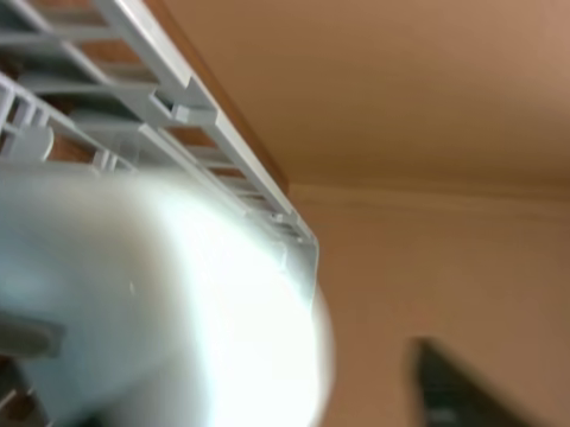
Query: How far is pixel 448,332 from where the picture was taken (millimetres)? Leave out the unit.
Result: 554
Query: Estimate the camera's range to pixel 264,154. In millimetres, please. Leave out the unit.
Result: 535
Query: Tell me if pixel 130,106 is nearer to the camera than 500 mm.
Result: Yep.
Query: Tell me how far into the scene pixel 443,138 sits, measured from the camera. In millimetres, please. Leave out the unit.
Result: 444
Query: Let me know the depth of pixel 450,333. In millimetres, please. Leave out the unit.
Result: 552
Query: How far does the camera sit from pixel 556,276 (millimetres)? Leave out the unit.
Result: 534
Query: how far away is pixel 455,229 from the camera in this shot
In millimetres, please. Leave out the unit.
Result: 584
